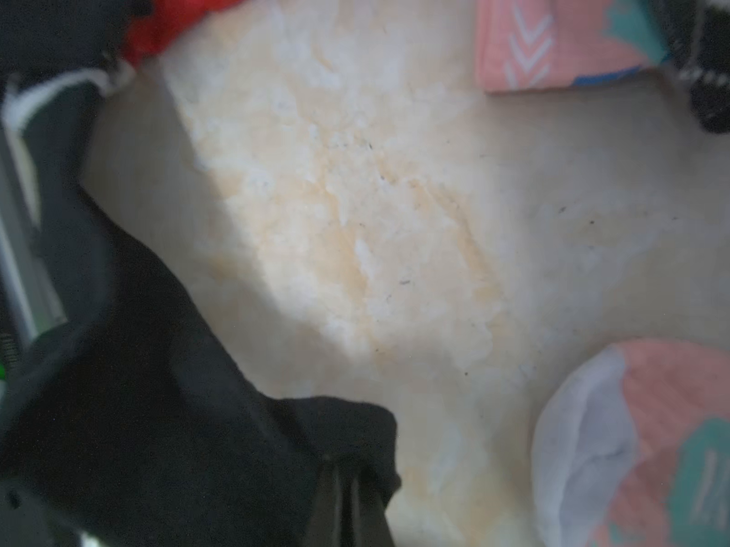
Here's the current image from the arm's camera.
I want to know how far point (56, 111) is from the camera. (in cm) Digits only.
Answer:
11.6
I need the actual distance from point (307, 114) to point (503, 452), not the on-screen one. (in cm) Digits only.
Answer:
16.2
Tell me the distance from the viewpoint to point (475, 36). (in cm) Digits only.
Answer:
13.9
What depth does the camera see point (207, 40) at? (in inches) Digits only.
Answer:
5.9
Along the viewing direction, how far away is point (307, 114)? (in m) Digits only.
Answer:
0.144
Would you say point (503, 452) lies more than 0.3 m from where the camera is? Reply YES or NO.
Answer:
NO.
